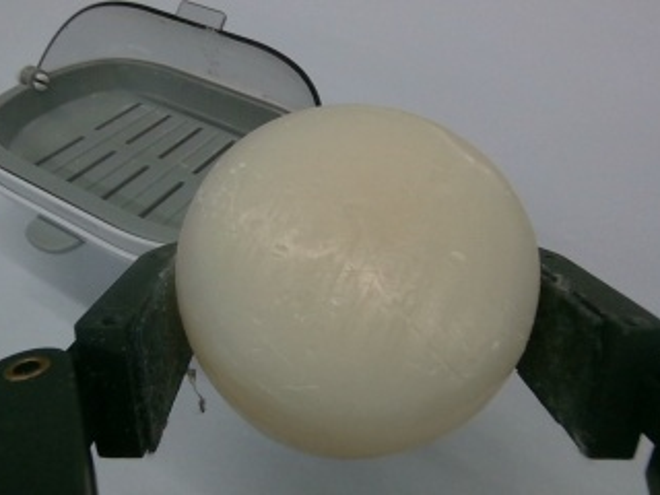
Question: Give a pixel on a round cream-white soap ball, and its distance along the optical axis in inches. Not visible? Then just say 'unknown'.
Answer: (357,277), 2.7 in

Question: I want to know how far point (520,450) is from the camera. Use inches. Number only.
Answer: 5.8

